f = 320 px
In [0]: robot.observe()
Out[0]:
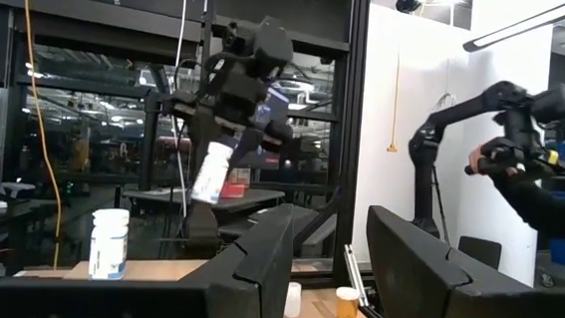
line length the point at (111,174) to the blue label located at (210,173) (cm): 301
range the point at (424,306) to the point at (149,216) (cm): 130
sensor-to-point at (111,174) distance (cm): 306
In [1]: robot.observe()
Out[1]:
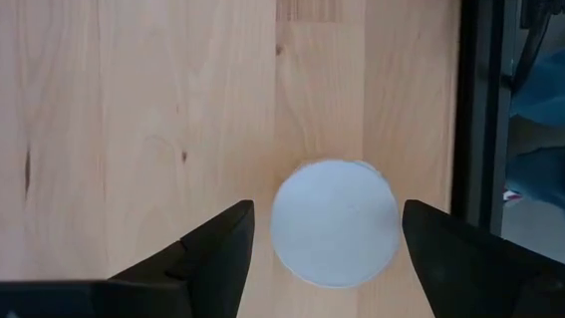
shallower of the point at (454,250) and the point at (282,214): point at (454,250)
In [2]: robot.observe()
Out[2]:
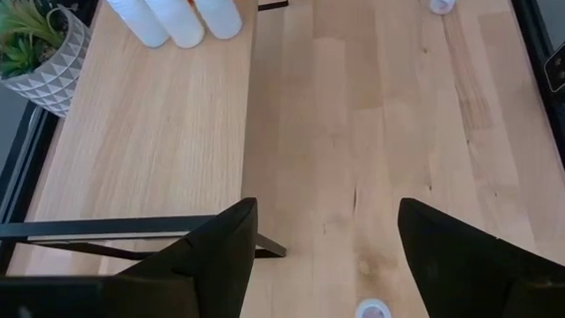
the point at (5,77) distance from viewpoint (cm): 42
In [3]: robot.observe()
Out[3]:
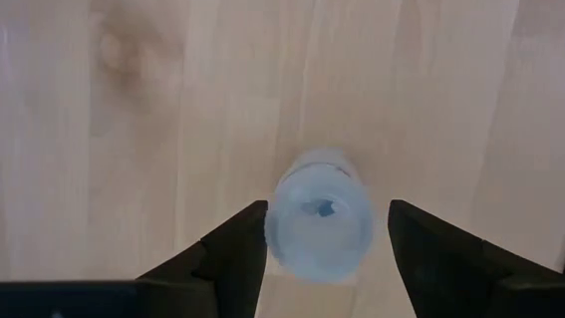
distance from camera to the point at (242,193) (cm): 16
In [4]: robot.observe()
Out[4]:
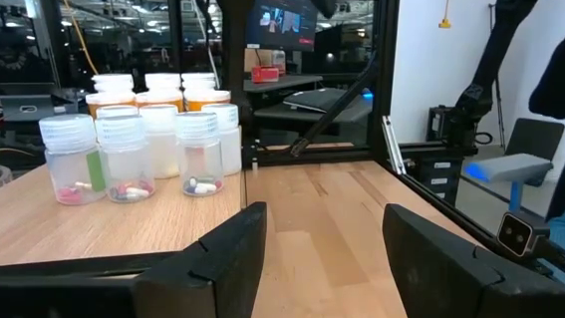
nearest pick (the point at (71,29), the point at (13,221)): point at (13,221)
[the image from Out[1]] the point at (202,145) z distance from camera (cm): 18
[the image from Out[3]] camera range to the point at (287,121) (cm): 15
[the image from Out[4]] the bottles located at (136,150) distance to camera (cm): 24
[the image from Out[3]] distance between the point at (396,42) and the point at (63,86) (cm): 16
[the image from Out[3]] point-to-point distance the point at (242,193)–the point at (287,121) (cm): 4
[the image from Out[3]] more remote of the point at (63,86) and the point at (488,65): point at (63,86)
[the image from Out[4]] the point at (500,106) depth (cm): 267
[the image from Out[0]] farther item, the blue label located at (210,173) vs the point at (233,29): point at (233,29)
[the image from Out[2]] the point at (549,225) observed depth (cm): 32
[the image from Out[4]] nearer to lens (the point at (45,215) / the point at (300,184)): point at (45,215)
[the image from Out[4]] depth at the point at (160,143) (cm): 29
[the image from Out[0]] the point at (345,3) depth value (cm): 321
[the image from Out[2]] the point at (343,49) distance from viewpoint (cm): 47
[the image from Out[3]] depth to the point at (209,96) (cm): 15
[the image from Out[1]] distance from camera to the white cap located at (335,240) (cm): 11
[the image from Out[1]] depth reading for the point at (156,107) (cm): 18
